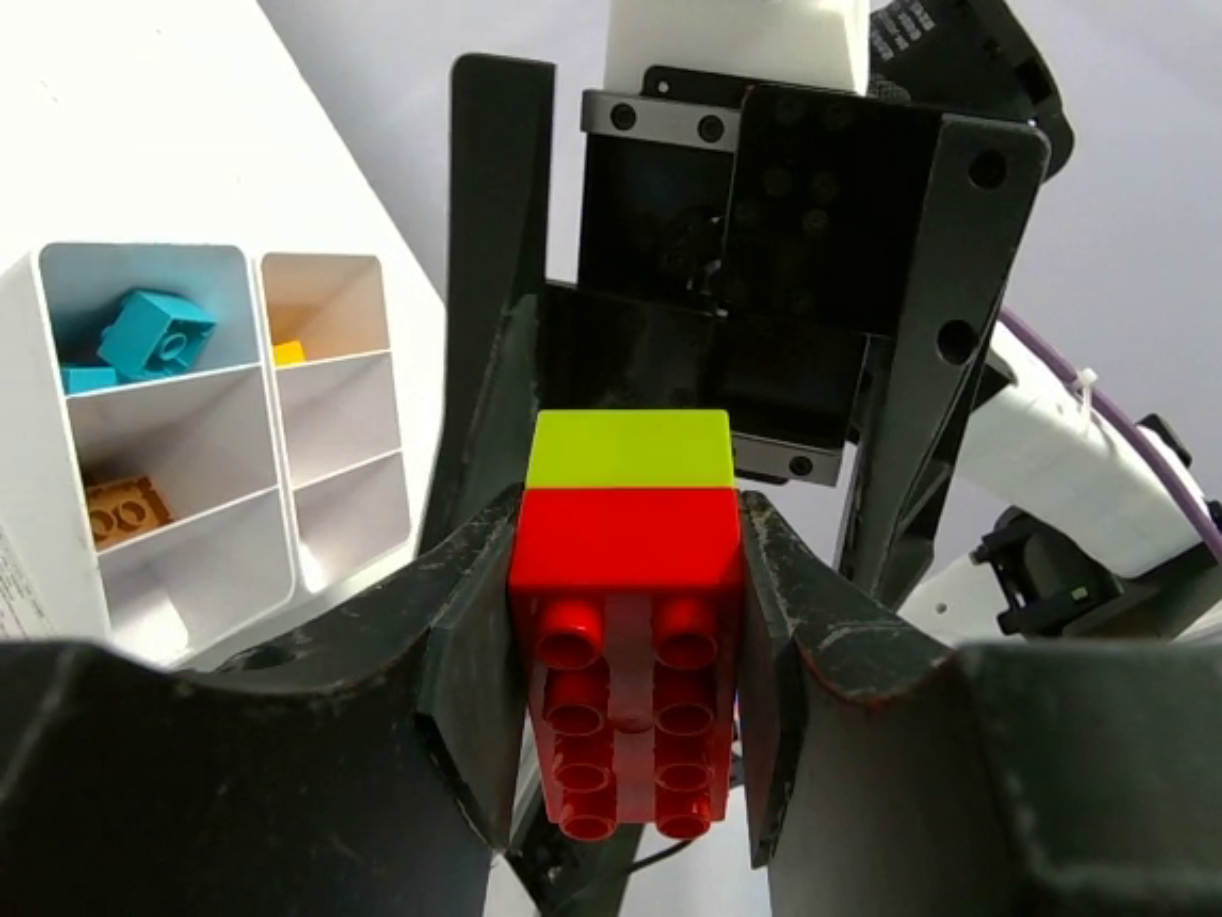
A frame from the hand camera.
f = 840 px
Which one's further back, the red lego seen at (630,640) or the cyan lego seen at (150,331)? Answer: The cyan lego
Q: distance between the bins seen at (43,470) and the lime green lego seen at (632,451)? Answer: Approximately 25.6 cm
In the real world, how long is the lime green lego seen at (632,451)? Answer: Approximately 3.1 cm
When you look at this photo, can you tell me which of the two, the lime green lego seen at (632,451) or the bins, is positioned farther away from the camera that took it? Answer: The bins
